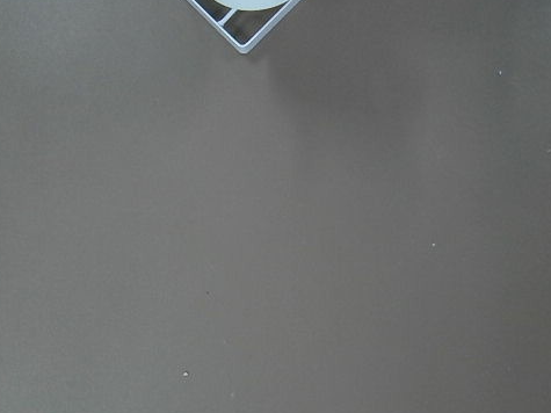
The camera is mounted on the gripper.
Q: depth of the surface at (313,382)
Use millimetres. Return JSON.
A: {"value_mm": 369}
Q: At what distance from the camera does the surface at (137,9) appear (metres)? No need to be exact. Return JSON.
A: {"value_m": 0.39}
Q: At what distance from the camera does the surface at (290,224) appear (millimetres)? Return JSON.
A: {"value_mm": 376}
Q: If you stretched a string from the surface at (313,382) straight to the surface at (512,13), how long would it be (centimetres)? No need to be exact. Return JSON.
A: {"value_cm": 29}
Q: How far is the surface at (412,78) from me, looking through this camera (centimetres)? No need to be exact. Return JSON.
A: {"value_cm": 38}
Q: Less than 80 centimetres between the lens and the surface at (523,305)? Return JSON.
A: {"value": true}
